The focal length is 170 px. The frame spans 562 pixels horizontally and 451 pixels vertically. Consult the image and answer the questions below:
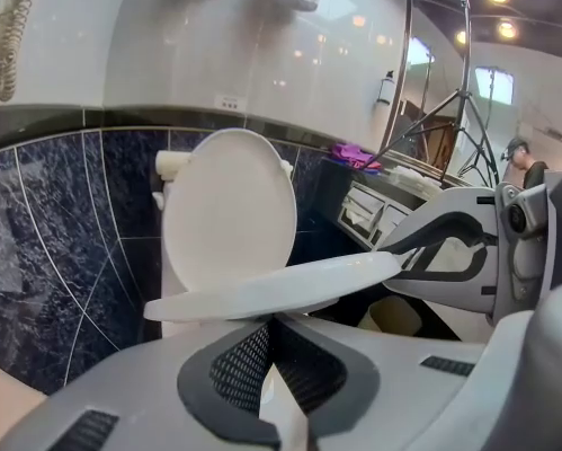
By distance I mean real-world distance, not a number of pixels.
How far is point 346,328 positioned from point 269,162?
407 millimetres

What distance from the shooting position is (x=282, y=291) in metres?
0.09

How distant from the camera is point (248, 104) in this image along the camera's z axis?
48.0 cm

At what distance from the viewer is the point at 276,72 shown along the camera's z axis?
0.46 meters

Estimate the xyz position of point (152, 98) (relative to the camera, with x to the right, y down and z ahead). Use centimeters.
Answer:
(-37.4, -37.9, 35.4)

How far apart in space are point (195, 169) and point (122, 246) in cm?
52.8

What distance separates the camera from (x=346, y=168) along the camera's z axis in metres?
0.59

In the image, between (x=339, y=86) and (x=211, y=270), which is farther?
(x=339, y=86)

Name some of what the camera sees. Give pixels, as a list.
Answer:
- tripod (464, 109)

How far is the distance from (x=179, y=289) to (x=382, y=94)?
1.10 meters

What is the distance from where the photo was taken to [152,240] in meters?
0.58

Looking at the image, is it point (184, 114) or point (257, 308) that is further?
point (184, 114)

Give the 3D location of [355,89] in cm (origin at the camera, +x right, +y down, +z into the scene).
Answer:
(32.1, -57.3, 58.0)

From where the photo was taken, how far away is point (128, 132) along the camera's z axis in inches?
14.53

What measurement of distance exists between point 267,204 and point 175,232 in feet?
0.80

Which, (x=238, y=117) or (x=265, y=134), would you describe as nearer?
(x=238, y=117)

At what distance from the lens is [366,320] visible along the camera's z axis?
0.63 m

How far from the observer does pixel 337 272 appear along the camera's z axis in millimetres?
95
